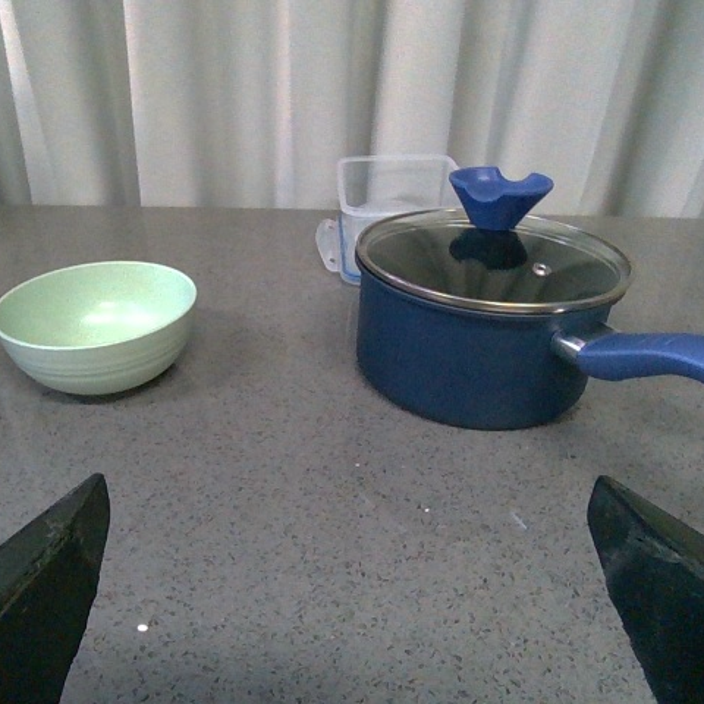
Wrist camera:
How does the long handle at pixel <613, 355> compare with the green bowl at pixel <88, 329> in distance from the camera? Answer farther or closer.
closer

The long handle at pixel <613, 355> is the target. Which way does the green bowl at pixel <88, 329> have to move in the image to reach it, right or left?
right

